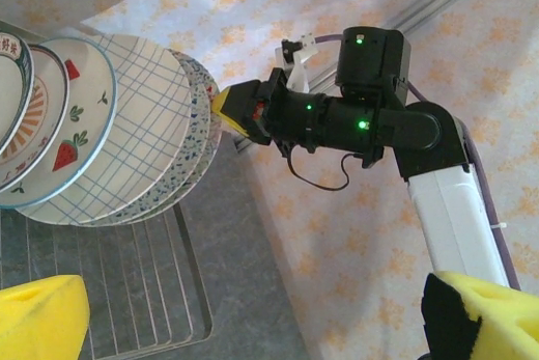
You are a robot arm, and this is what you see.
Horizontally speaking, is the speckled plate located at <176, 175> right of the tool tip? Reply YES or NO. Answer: NO
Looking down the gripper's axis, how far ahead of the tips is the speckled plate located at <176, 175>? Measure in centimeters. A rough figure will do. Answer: 32 cm
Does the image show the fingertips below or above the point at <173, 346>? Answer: above
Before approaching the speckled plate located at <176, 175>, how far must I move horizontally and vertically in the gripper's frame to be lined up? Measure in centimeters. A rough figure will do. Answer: left: 8 cm, down: 15 cm
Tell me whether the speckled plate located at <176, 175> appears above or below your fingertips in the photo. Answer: above
